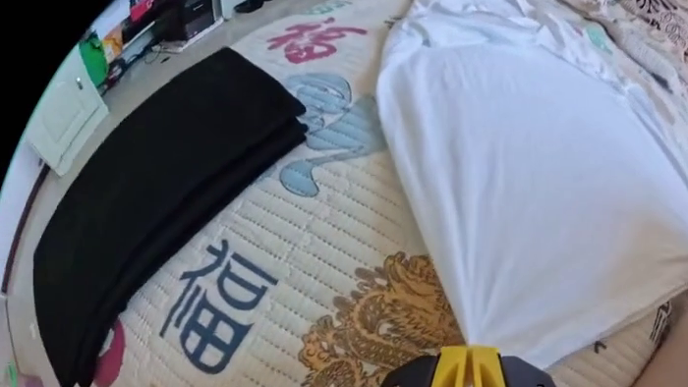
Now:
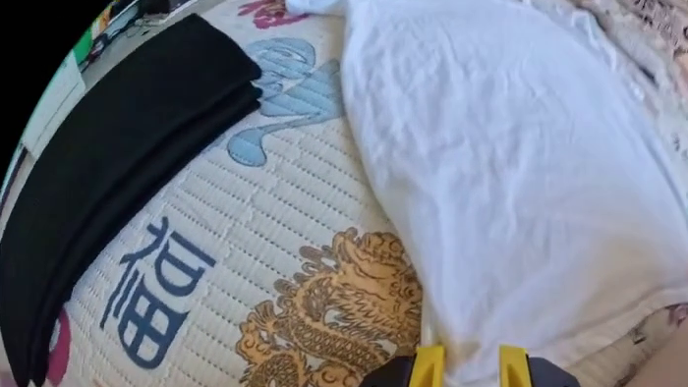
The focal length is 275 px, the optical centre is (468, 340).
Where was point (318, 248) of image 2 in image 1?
[371, 270]
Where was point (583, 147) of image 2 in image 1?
[602, 165]
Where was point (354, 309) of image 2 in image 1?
[404, 322]
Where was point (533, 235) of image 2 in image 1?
[559, 251]
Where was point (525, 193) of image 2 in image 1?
[550, 213]
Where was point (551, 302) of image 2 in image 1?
[579, 312]
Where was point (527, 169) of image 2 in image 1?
[551, 191]
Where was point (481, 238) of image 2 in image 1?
[513, 257]
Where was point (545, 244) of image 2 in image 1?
[572, 259]
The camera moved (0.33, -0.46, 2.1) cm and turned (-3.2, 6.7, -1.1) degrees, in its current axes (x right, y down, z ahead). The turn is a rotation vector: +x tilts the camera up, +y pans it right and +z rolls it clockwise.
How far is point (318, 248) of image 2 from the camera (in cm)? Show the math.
In image 1: (371, 270)
Lens distortion: too large to triangulate
Depth by eye: about 13.6 cm
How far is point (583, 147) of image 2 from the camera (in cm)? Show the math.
In image 1: (602, 165)
Lens distortion: too large to triangulate
Depth by eye: about 22.7 cm
